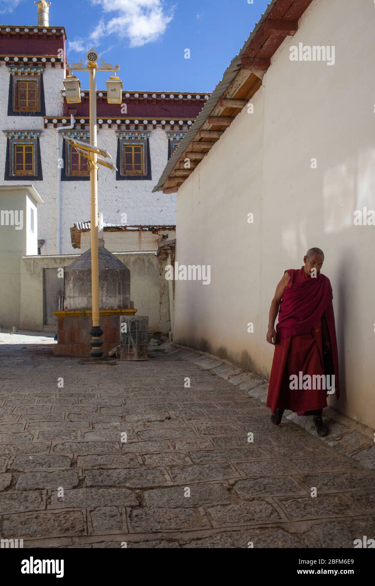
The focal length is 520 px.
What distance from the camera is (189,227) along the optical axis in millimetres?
11703

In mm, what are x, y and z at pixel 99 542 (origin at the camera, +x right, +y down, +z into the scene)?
(-403, 1142, 2367)

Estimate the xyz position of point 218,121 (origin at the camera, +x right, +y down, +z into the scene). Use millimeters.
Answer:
(482, -2689, 8094)

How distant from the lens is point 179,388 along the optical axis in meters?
6.33

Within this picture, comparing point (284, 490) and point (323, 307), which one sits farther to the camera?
point (323, 307)

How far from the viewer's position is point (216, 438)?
4.07m

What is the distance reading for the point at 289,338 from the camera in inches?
165

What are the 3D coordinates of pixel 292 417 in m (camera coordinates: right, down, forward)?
(0.95, 1.14, 4.70)

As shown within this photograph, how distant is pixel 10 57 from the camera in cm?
2473

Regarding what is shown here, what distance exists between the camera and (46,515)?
2639 millimetres

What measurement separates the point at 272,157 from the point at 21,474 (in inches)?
176

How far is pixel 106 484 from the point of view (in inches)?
121

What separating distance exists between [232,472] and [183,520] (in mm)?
751

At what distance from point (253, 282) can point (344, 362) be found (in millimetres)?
2751

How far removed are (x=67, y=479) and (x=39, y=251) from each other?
22556 mm

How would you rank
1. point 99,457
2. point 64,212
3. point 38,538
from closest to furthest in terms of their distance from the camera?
point 38,538, point 99,457, point 64,212

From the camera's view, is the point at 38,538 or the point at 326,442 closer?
the point at 38,538

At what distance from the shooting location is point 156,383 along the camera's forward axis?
22.0 feet

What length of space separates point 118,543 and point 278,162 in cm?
463

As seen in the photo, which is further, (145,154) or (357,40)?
(145,154)

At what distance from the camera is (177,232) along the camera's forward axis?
13.2m

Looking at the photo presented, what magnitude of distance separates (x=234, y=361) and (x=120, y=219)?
1912 centimetres

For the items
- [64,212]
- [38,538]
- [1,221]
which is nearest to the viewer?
[38,538]
